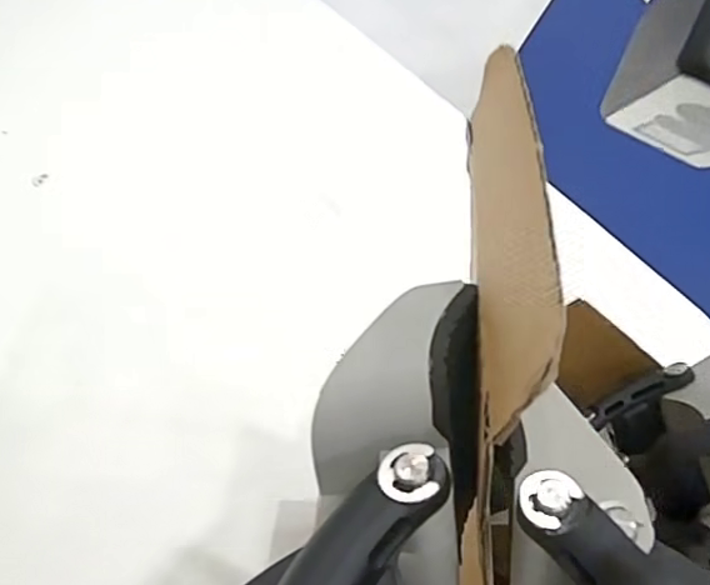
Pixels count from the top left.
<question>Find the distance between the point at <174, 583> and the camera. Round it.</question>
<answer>20 centimetres</answer>
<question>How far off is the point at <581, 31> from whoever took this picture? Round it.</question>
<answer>90 centimetres</answer>
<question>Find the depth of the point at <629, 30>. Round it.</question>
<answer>87 centimetres</answer>
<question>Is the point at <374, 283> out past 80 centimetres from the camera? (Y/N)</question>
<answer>N</answer>
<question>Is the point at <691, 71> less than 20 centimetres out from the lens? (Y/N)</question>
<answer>Y</answer>
